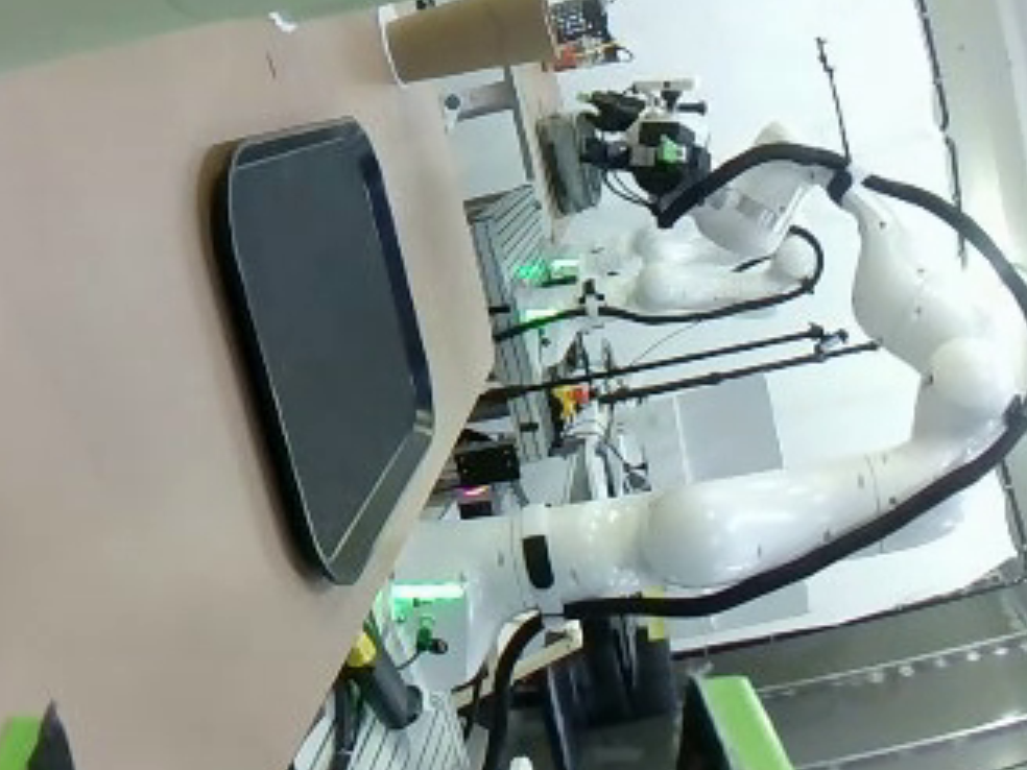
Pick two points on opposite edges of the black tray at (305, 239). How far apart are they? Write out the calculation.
Physical span ≈ 27.5 cm
Edge pixels: (279, 135), (378, 533)
Apparent span = √((378 - 279)² + (533 - 135)²) = 410 px
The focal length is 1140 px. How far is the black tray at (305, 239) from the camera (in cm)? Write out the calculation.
Distance = focal length × physical span / apparent span = 1140 × 27.5 / 410 = 76.5 cm
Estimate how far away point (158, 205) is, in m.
0.541
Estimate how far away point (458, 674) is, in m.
1.210
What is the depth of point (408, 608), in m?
1.157
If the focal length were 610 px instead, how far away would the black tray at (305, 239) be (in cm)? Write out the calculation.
Distance = focal length × physical span / apparent span = 610 × 27.5 / 410 = 40.9 cm
